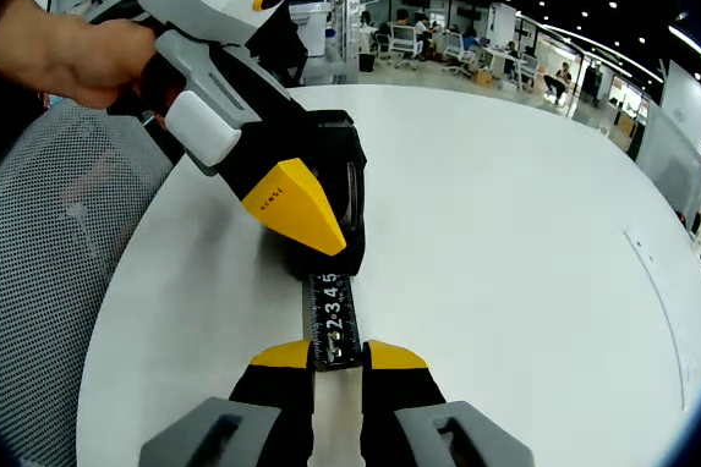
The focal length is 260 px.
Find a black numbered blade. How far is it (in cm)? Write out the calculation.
Location: (334, 312)
Endpoints: (310, 324), (357, 319)
Size in pixels = sqrt((357 - 310)^2 + (324 - 319)^2) = 47 px
Real size: about 2.3 cm
Distance from the camera = focal length * real size / size in pixels = 260 * 2.3 / 47 = 12.7 cm
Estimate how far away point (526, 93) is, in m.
3.328
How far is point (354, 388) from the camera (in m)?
0.113
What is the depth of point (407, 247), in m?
0.182
